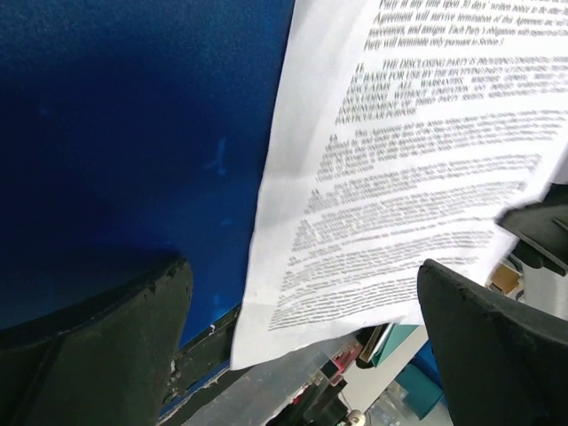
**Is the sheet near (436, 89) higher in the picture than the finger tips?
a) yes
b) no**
a

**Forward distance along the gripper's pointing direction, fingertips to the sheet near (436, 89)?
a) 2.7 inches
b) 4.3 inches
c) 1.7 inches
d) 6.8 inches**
a

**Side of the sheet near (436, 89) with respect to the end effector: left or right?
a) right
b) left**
a

